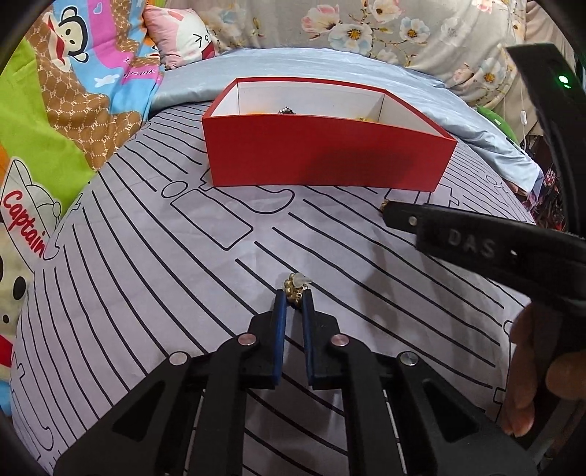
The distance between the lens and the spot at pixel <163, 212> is 6.5in.
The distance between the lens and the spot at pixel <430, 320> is 4.8in.
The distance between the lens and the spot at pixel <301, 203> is 7.1in.
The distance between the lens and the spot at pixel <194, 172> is 7.9in.
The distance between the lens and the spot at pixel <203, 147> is 9.2in.
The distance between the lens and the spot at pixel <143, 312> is 4.5in.
